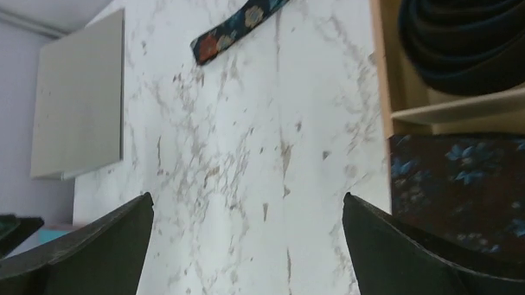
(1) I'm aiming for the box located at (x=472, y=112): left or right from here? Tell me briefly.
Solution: Right for the box located at (x=472, y=112).
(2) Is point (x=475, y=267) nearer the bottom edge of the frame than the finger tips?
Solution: Yes.
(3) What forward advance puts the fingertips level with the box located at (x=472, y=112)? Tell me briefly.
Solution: Roughly 3.3 in ahead of the tips.
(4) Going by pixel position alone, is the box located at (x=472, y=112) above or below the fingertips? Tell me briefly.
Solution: In the picture, the box located at (x=472, y=112) is above the fingertips.
